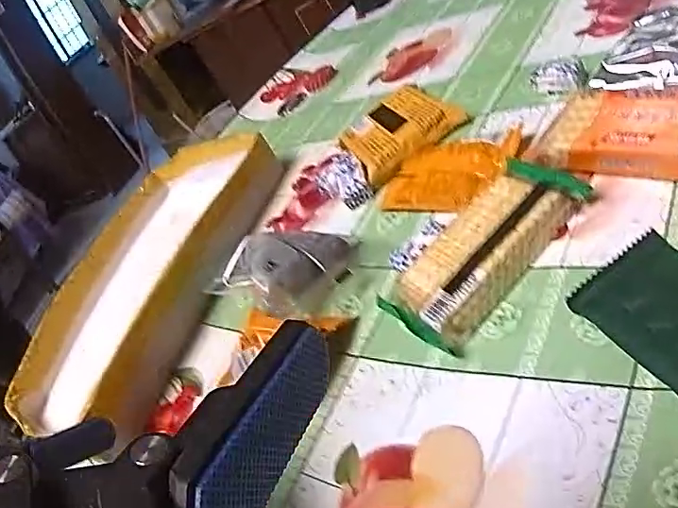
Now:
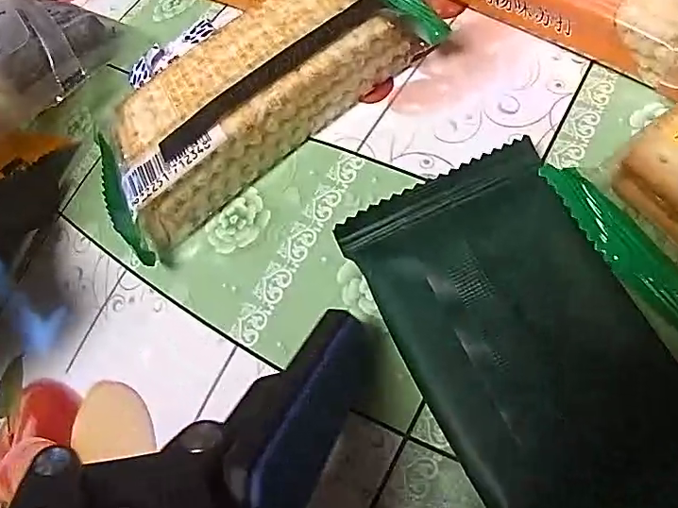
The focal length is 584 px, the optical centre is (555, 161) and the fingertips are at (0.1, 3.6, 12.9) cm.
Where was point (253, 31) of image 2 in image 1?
[475, 217]
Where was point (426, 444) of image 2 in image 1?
[643, 387]
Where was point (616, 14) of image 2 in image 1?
out of view
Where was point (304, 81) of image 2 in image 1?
[521, 234]
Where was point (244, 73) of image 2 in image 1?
[482, 239]
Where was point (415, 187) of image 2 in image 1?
[601, 270]
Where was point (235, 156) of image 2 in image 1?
[492, 284]
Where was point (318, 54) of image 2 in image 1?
[524, 219]
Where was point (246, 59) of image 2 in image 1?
[479, 232]
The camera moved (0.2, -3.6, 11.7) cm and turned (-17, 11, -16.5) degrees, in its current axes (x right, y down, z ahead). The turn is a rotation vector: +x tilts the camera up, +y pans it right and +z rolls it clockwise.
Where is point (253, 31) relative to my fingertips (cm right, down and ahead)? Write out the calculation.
Match in image 1: (475, 217)
Lens distortion: too large to triangulate
Depth by eye ≈ 15.3 cm
Right of the camera ≈ -8.9 cm
Down from the camera ≈ -3.9 cm
Offset = (right, down, depth) − fingertips = (-8.9, -3.9, 15.3) − (0.1, 3.6, 12.9) = (-9.0, -7.5, 2.4) cm
Would closing now pinch that exact spot? no
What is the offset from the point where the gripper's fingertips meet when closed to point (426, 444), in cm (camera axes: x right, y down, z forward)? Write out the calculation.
Match in image 1: (643, 387)
Lens distortion: significant, but it mostly cancels in the depth
With the camera's turn undone = (643, 387) rotated by (17, -11, 16.5) degrees = (490, 204)
Disparity in y = 204 − 444 = -240 px
Pixels from centre = 204 − 161 = 43 px
Depth = (focal length × move down − pixels from centre × move ahead) ÷ disparity = (584 × (-3.6) − 43 × 11.7) ÷ (-240) = (-2102.4 − 503.1) ÷ (-240) = -2605.5 ÷ (-240) = 10.9 cm
Right of the camera ≈ -2.6 cm
Down from the camera ≈ 5.9 cm
Offset = (right, down, depth) − fingertips = (-2.6, 5.9, 10.9) − (0.1, 3.6, 12.9) = (-2.7, 2.3, -2.0) cm
Would closing now pinch that exact spot? maybe
